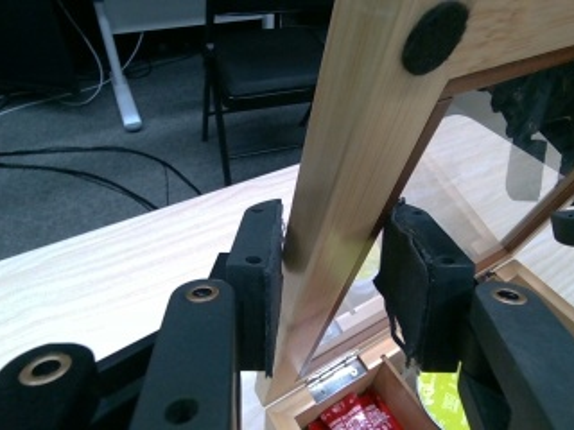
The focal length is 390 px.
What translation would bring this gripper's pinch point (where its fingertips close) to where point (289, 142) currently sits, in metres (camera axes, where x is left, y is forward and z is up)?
(0.001, 1.528, 0.313)

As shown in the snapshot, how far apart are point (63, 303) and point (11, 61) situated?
160.7cm

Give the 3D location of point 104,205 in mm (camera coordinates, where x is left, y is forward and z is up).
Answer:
(608, 1323, 33)

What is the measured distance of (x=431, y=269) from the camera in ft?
0.242

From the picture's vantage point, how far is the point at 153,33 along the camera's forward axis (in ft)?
6.939

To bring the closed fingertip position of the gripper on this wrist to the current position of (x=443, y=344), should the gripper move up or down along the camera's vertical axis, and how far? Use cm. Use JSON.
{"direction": "down", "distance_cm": 1.9}

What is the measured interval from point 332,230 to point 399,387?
0.192 metres

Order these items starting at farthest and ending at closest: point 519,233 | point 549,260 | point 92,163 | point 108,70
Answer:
point 108,70, point 92,163, point 549,260, point 519,233

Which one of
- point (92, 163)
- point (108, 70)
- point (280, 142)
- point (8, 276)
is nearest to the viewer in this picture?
point (8, 276)

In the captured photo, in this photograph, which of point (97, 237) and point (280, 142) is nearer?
point (97, 237)

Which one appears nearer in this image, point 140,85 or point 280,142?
point 280,142

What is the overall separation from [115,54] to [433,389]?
1890mm

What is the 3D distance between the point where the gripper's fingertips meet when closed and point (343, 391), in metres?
0.160

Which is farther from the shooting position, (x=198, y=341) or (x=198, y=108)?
(x=198, y=108)

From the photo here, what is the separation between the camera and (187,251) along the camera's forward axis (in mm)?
394

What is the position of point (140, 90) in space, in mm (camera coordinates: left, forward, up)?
(695, 1880, 595)

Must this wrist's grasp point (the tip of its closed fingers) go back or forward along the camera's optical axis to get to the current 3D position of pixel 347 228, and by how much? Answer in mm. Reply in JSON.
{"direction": "back", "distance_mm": 23}

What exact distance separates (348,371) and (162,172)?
4.397 feet

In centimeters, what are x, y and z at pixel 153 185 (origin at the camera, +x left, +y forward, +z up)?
(47.3, 140.3, 10.5)

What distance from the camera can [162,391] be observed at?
0.050 m

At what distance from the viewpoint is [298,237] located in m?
0.097

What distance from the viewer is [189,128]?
5.496 feet

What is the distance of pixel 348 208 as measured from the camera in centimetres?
8.4

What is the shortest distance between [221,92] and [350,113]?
1102mm

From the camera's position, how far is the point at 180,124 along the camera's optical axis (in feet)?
5.532

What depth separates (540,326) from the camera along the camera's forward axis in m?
0.060

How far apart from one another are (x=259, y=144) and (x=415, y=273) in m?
1.577
